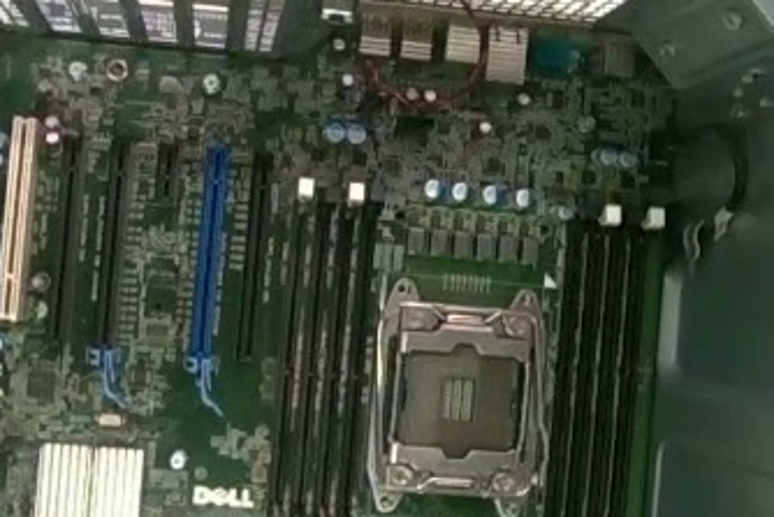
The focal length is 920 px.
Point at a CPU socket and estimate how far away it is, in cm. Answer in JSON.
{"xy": [457, 369], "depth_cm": 40.6}
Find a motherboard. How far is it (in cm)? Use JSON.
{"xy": [276, 318], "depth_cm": 40.2}
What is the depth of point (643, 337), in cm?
41.5
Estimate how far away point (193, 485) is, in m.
0.398
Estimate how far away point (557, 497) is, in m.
0.409
